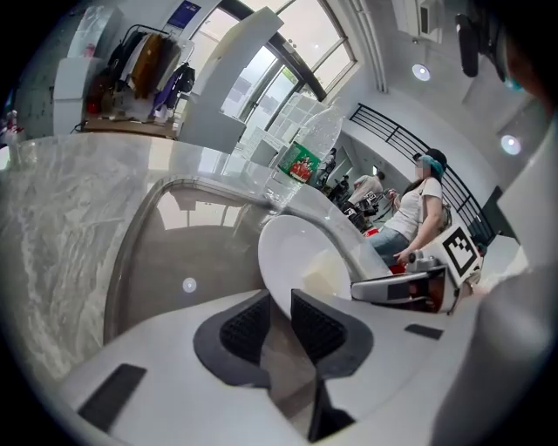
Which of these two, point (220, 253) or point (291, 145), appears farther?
point (291, 145)

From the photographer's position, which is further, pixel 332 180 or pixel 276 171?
pixel 332 180

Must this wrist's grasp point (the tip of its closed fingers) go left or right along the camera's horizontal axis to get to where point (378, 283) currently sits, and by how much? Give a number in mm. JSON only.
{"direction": "right", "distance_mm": 121}

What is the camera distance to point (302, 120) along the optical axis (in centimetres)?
226.4

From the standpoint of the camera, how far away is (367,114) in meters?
3.170

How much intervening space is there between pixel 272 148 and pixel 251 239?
2876 mm

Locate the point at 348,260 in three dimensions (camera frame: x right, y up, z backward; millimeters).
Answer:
(161, -87, -283)

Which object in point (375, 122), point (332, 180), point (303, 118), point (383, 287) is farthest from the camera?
point (332, 180)

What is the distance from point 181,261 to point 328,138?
0.843ft

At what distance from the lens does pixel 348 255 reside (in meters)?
0.297

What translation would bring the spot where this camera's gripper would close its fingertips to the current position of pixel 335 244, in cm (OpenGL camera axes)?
(12.7, 0.2, -19.5)

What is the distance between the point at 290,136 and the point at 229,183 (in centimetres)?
305.2

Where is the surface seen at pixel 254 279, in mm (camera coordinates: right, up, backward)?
(-25, -55, -123)

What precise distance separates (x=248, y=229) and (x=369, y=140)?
4818mm

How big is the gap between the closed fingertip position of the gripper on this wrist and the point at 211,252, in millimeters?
77

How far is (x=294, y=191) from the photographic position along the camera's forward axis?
23.7 cm

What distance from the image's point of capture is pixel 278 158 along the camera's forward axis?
2308mm

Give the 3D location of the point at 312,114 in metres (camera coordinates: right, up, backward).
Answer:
(0.650, 2.159, -2.126)

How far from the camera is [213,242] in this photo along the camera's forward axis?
0.123 meters

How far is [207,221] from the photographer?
136 millimetres

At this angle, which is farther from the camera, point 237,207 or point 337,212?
point 337,212

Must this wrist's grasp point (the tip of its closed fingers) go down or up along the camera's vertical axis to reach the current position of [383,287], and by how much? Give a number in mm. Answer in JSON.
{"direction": "down", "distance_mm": 29}

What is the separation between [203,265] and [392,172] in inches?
205.56

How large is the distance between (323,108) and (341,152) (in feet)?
11.757

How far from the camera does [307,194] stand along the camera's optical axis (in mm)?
479

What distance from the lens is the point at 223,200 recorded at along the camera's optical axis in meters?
0.175

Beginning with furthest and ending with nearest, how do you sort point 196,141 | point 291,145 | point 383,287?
point 196,141
point 291,145
point 383,287
